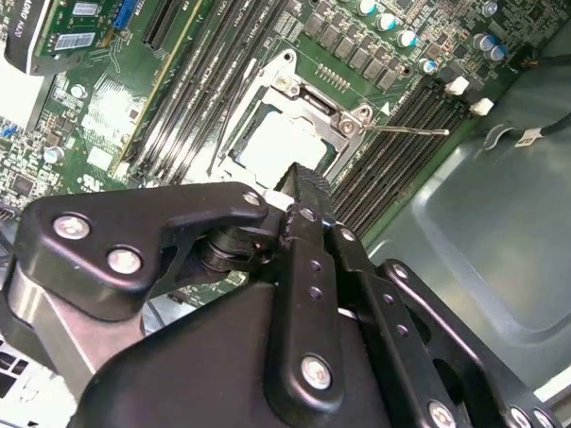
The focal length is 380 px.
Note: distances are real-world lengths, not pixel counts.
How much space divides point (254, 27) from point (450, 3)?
0.355 ft

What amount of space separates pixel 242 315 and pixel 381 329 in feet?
0.105

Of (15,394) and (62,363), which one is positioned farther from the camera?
(15,394)

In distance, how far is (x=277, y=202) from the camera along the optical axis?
0.137 metres

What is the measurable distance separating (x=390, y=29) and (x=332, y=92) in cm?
4.6

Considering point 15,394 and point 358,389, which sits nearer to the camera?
point 358,389

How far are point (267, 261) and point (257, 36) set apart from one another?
0.472 ft

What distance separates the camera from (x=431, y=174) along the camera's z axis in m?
0.249

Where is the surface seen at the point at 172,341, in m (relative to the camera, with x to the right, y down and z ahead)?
(-0.020, 0.023, 0.066)

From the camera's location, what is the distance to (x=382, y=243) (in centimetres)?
26.3

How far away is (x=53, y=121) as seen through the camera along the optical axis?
0.223 m

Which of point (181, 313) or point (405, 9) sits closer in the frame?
point (405, 9)

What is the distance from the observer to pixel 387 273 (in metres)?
0.122

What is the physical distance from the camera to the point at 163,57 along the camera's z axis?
0.210 meters

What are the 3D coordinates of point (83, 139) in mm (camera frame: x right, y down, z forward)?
(-127, -47, 230)

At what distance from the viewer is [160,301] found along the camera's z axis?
1.007ft

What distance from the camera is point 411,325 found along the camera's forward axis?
9.3cm
